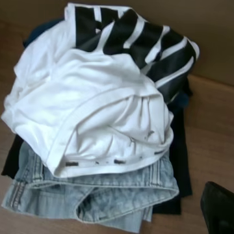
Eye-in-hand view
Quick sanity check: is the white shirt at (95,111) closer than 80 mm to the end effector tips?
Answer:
nope
